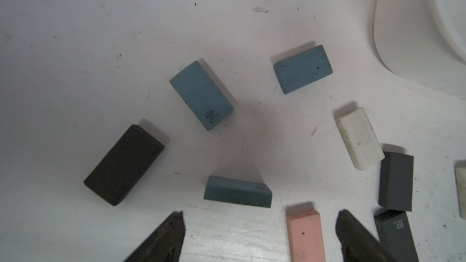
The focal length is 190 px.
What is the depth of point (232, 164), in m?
0.145
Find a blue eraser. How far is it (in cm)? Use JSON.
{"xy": [237, 191], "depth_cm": 12.1}
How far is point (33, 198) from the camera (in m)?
0.122
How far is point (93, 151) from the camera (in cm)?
13.0
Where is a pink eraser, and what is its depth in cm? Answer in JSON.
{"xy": [307, 245], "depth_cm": 14.1}
